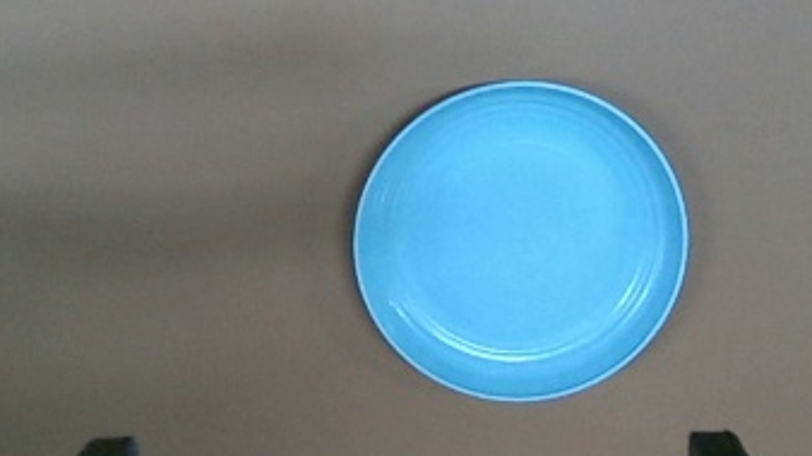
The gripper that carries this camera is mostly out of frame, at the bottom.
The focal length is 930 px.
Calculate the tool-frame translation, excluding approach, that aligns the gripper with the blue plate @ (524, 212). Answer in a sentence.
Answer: It's 4.2 centimetres right and 4.8 centimetres down in the gripper's frame.
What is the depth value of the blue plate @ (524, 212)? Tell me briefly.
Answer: It's 56.2 centimetres away.
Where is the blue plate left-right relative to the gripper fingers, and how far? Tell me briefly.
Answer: Around 4.2 centimetres right.
